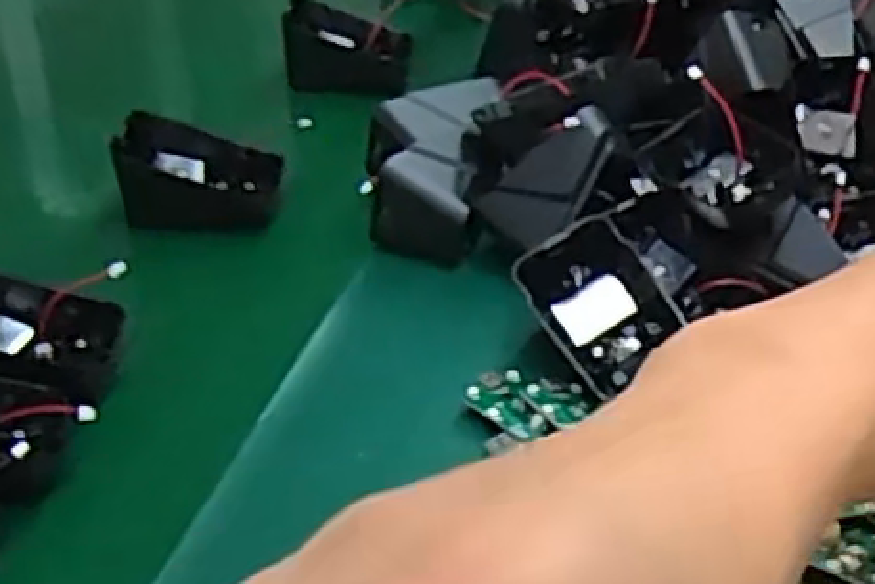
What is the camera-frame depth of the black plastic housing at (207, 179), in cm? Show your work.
Opposite edges: (111, 159), (279, 204)
Real size parallel to the image plane: about 7.7 cm
Apparent size = sqrt((279 - 111)^2 + (204 - 159)^2) = 174 px
Focal length: about 1150 px
Distance from the camera = focal length * real size / apparent size = 1150 * 7.7 / 174 = 50.9 cm
